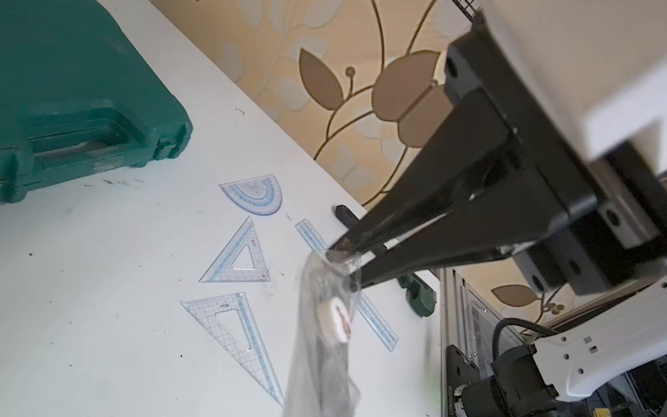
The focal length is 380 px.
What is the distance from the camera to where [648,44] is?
0.210ft

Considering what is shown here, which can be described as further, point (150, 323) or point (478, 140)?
point (150, 323)

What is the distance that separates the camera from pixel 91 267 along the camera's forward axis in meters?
0.310

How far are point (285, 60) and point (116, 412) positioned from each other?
57.5 centimetres

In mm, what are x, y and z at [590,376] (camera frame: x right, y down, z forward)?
(284, 175, 415)

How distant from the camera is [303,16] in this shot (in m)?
0.645

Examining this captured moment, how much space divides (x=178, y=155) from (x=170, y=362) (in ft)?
0.743

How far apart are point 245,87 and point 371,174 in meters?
0.285

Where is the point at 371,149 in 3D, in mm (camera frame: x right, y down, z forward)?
(70, -102, 725)

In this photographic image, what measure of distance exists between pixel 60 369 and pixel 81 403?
0.027 metres

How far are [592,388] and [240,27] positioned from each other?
714 millimetres

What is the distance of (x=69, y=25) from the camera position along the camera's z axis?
0.376 meters

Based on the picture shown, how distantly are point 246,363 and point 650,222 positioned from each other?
0.324 metres

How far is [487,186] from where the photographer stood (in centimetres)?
16.0

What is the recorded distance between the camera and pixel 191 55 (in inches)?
23.57

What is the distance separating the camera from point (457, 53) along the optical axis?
0.535ft

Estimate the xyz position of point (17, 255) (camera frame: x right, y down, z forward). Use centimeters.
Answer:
(-24.3, 3.4, 27.9)

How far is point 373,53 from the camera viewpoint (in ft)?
2.126

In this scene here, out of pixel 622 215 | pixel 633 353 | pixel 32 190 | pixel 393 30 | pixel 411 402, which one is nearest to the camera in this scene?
pixel 622 215

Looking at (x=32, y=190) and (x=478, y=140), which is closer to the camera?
(x=478, y=140)

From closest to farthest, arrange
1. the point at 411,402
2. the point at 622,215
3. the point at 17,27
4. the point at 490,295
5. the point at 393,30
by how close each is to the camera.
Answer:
1. the point at 622,215
2. the point at 17,27
3. the point at 411,402
4. the point at 393,30
5. the point at 490,295

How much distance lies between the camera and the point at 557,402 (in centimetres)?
43.9

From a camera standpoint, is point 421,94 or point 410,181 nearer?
point 410,181
